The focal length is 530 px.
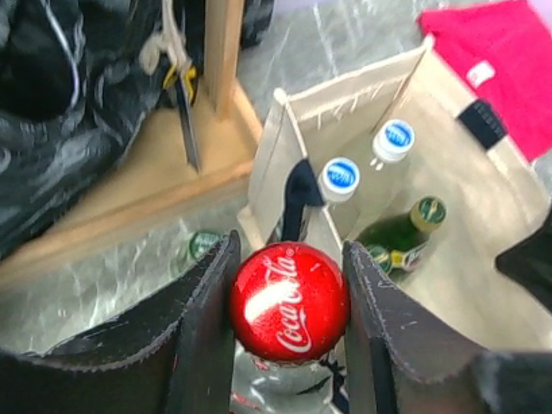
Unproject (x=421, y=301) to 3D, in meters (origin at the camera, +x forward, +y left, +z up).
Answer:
(0.575, -0.161, -0.104)

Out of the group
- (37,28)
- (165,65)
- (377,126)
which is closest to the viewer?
(37,28)

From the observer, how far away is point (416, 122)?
46.8 cm

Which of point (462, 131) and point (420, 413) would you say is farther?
point (462, 131)

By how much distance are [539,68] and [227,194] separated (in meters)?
0.52

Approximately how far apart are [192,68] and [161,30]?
0.08 m

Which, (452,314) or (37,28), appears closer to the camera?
(37,28)

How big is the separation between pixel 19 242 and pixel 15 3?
0.23 metres

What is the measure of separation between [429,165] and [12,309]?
1.427ft

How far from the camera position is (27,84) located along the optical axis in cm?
30.2

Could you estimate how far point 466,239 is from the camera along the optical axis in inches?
19.35

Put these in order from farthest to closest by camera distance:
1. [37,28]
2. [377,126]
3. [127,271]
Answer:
[127,271]
[377,126]
[37,28]

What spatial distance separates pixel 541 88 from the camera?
2.459ft

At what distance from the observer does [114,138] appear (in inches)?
17.85

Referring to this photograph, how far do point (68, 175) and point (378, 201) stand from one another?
0.27m

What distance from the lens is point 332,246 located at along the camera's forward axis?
35.0 cm

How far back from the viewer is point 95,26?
400 millimetres

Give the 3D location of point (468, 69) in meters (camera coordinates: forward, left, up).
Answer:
(0.743, -0.281, 0.201)

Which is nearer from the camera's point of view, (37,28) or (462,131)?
(37,28)

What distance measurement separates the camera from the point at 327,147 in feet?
1.54

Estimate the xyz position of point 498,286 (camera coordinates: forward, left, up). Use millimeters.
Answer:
(454, -197, -70)

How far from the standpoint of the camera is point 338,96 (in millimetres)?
409

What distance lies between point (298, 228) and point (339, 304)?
292 mm
